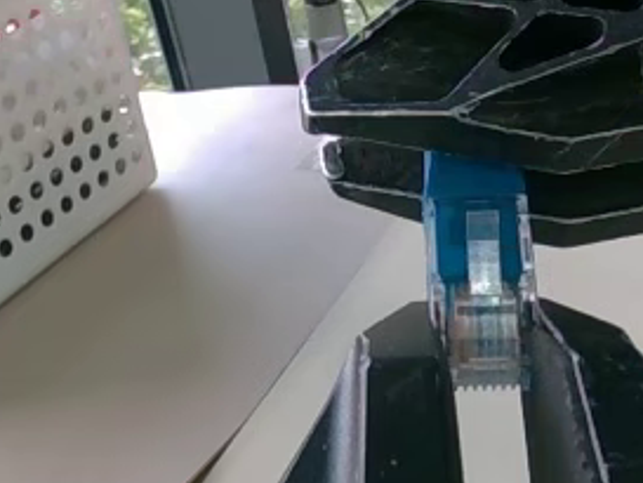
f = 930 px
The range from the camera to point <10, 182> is 0.414 m.
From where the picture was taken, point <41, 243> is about 0.433 m away.
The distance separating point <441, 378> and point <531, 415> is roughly 0.014 m.
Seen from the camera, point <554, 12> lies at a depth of 0.094 m.
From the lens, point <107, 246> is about 0.451 m away.
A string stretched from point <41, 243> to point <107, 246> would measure 0.031 m.
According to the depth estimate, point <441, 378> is 0.076 m from the camera.
